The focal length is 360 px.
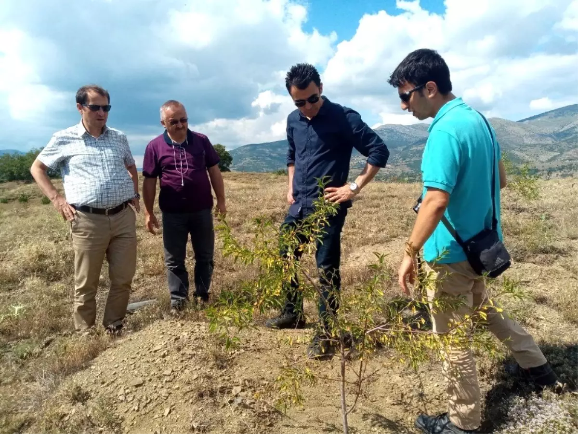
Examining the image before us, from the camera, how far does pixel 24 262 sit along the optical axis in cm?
622

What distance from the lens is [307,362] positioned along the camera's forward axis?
2908 mm

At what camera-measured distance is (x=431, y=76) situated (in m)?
2.00

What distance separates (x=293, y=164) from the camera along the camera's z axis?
156 inches

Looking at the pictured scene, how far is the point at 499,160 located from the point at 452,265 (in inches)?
30.5

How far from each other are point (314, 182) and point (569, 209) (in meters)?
8.68

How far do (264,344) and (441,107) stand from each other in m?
2.48

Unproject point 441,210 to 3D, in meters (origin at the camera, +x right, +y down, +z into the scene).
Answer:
(0.80, -0.03, 1.90)

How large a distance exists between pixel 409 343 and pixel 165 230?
3060 millimetres

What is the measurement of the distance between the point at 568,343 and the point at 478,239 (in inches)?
77.1

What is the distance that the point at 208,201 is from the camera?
13.7 feet

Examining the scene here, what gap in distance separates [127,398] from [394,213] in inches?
295

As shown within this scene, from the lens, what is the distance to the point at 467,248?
2064mm

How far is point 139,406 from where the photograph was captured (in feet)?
8.89

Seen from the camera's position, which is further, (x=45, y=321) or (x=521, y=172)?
(x=521, y=172)

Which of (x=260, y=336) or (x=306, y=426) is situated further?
(x=260, y=336)

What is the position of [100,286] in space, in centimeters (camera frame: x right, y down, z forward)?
(-296, 109, 566)

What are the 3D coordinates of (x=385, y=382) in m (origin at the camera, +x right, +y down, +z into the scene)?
(0.80, 1.37, 2.99)

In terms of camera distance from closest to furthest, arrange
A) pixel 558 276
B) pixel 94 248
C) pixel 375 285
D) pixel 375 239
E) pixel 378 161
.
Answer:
pixel 375 285
pixel 378 161
pixel 94 248
pixel 558 276
pixel 375 239

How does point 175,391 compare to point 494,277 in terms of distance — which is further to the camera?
point 175,391

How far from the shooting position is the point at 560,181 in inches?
675

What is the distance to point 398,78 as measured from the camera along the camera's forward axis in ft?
6.81

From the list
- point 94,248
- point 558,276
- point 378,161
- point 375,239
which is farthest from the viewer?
point 375,239
